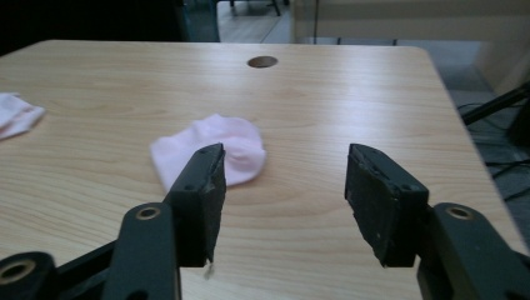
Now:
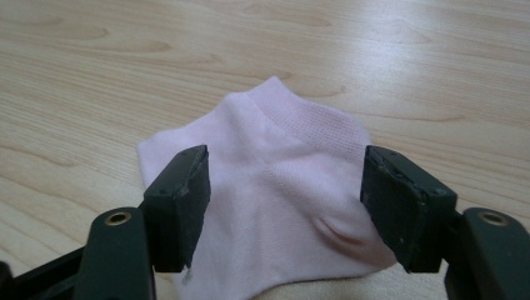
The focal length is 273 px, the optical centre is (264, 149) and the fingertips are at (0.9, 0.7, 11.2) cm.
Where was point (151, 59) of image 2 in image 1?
[156, 117]
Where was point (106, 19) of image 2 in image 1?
[131, 102]
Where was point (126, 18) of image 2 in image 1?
[142, 101]
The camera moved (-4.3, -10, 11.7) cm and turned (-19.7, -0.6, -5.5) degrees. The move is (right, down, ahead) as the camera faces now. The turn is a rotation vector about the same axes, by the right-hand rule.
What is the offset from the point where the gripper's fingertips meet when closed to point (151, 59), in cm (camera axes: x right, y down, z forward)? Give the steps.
In image 1: (156, 117)
Lens distortion: small
Without the rotation = (156, 117) rotated by (19.7, 0.6, 5.5) degrees = (156, 2)
Disparity in y = 2 − 59 = -57 px
Pixels from centre = 2 − 149 = -147 px
Depth = (focal length × move down − pixels from centre × move ahead) ÷ disparity = (273 × (-10) − (-147) × 11.7) ÷ (-57) = (-2730 − (-1719.9)) ÷ (-57) = -1010.1 ÷ (-57) = 17.7 cm
Right of the camera = (x − centre x) × depth ÷ focal length = (151 − 264) × 17.7 ÷ 273 = -7.3 cm
Down from the camera = (y − centre y) × depth ÷ focal length = (59 − 149) × 17.7 ÷ 273 = -5.8 cm
From the fingertips = (right, down, depth) − fingertips = (-7.3, -5.8, 17.7) − (0.9, 0.7, 11.2) = (-8.2, -6.5, 6.5) cm
Between the fingers? no
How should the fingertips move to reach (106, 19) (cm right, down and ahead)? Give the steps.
In image 1: (131, 102)
Lens distortion: small
Without the rotation = (131, 102) rotated by (19.7, 0.6, 5.5) degrees = (127, -20)
Disparity in y = -20 − 19 = -39 px
Pixels from centre = -20 − 149 = -169 px
Depth = (focal length × move down − pixels from centre × move ahead) ÷ disparity = (273 × (-10) − (-169) × 11.7) ÷ (-39) = (-2730 − (-1977.3)) ÷ (-39) = -752.7 ÷ (-39) = 19.3 cm
Right of the camera ≈ -11.3 cm
Down from the camera ≈ -9.3 cm
From the fingertips = (right, down, depth) − fingertips = (-11.3, -9.3, 19.3) − (0.9, 0.7, 11.2) = (-12.2, -10.0, 8.1) cm
Between the fingers? no
